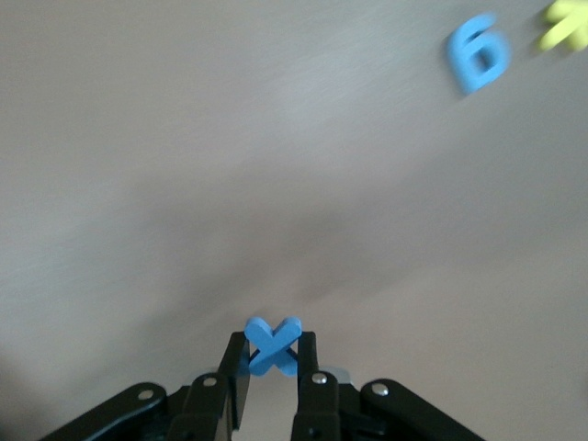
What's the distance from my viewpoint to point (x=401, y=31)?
18.3cm
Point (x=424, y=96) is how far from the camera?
18.9cm
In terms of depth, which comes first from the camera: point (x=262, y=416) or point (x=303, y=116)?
Point (x=303, y=116)
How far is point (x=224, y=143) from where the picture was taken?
18.8cm
